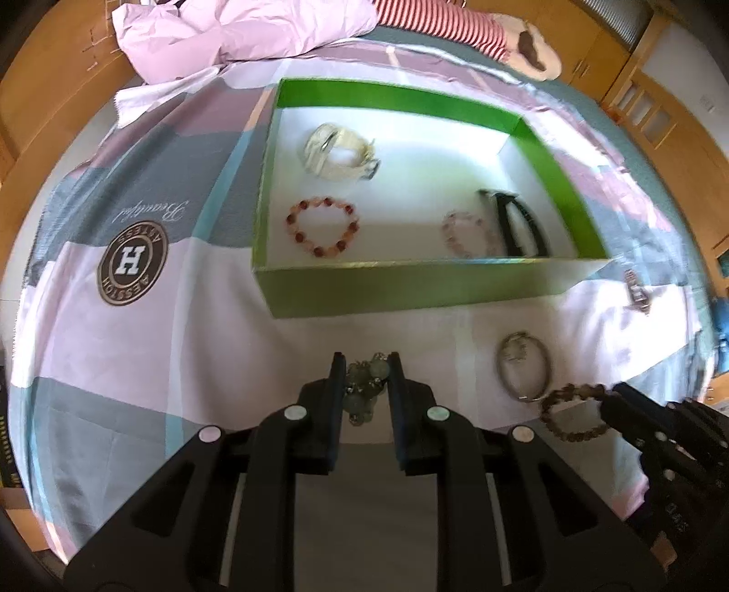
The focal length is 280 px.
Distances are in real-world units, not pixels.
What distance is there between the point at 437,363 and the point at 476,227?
137 mm

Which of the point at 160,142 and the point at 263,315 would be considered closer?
the point at 263,315

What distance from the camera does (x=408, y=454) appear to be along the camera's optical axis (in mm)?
64

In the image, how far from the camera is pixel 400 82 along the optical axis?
1.209ft

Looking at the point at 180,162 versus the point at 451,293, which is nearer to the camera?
the point at 451,293

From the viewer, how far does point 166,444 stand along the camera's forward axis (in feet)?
0.43

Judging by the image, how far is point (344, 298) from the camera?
0.16m

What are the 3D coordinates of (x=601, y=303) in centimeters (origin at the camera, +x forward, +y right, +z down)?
(24.3, 28.1, 1.6)

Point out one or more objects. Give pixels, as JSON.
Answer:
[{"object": "brown beaded bracelet", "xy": [574, 415]}]

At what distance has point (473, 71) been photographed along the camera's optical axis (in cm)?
48.1

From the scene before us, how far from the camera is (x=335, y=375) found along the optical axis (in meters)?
0.10

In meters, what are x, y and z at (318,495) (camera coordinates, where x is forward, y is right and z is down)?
(0.140, -0.028, 0.129)

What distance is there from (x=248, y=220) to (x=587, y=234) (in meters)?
0.30

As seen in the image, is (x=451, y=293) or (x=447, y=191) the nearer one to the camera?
(x=451, y=293)

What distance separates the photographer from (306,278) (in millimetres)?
133

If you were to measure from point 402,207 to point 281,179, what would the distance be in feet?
0.37

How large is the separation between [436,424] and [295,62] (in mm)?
539

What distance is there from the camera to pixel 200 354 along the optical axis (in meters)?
0.16
